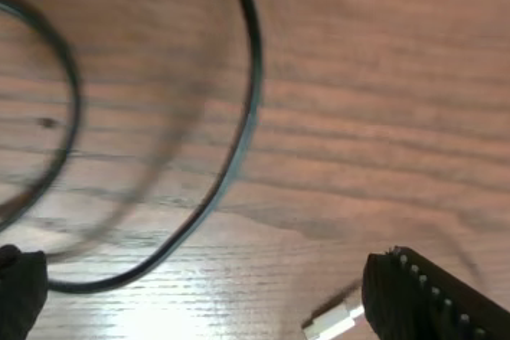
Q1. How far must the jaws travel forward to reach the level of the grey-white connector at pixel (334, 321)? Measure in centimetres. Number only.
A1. 8.6

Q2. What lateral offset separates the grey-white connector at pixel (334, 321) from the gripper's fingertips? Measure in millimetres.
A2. 62 right

